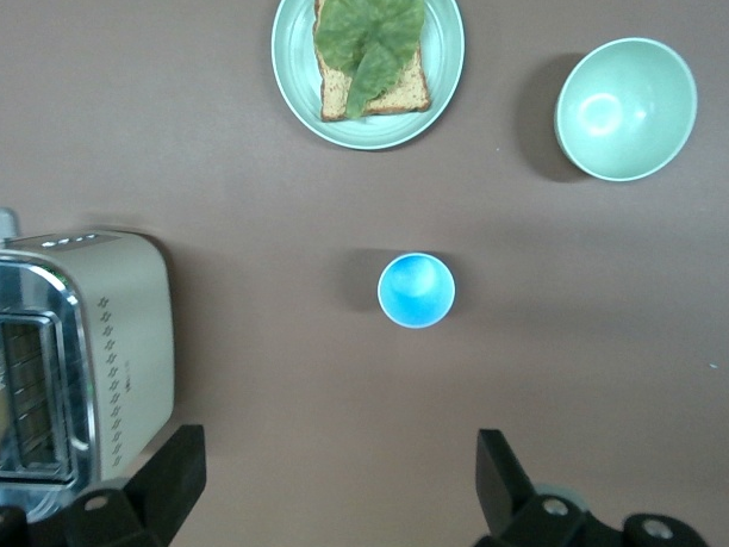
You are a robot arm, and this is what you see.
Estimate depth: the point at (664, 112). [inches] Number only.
18.6

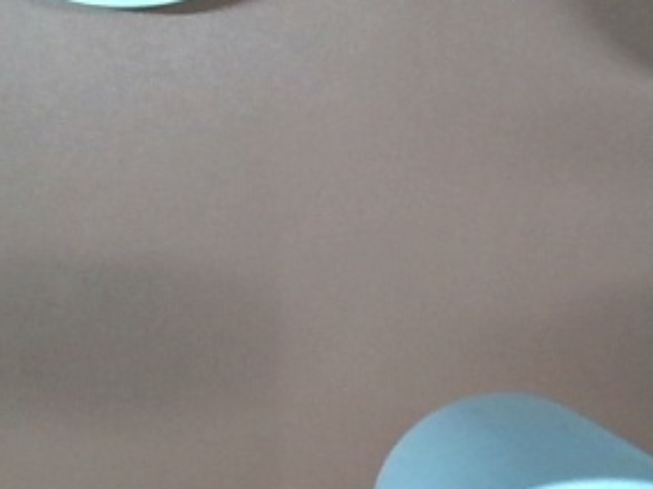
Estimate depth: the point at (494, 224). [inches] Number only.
14.8

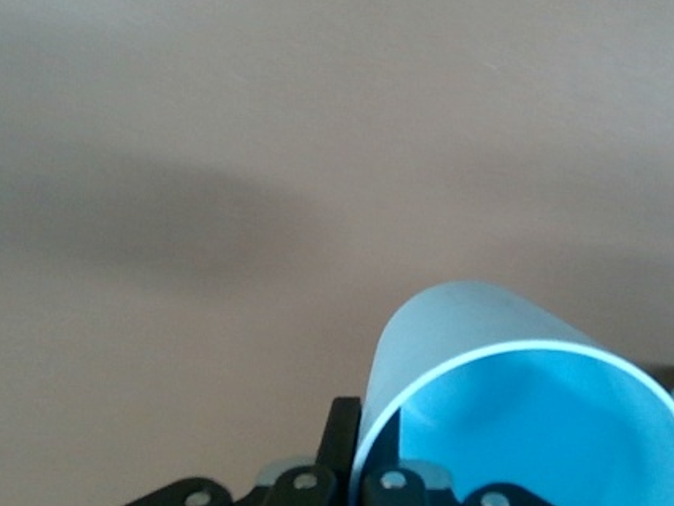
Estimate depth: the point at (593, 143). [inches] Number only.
13.8

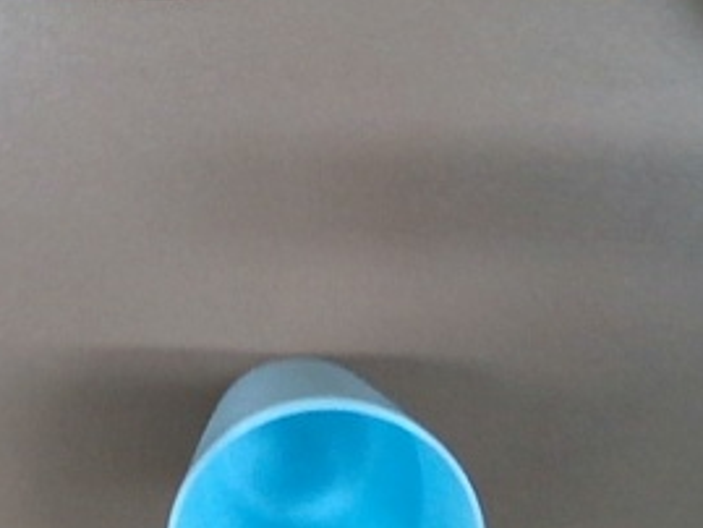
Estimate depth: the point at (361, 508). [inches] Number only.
12.7

